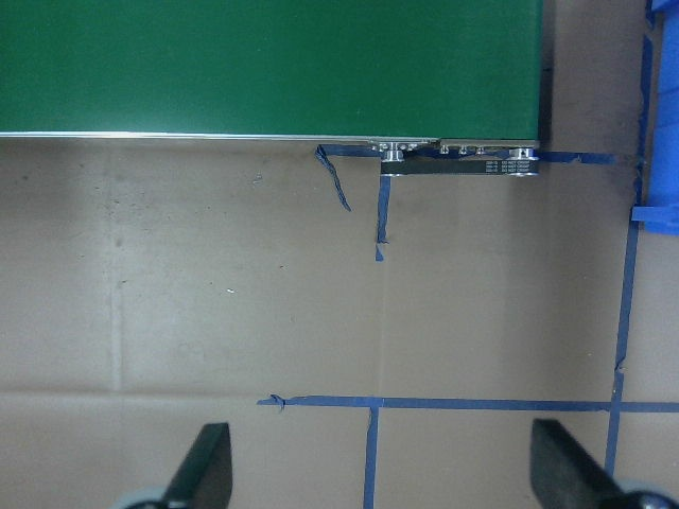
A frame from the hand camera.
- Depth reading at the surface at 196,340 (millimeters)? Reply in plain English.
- From where the picture was taken, the surface at 196,340 is about 473 mm away.
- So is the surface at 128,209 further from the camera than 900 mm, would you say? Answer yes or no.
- no
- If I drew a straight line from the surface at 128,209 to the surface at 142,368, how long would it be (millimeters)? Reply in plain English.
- Taking depth into account, the surface at 128,209 and the surface at 142,368 are 153 mm apart.
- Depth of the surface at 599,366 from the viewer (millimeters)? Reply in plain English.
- The camera sees the surface at 599,366 at a depth of 484 mm.
